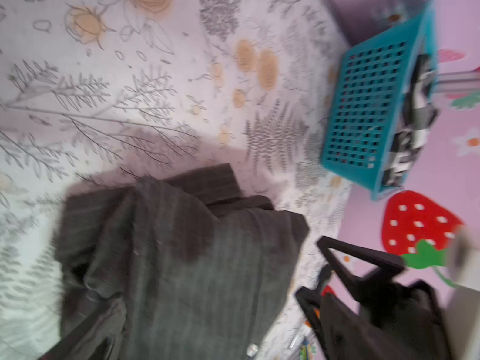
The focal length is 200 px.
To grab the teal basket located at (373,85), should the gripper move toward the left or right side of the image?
Right
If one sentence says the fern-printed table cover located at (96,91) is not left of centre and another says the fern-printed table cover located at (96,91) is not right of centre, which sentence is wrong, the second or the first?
The first
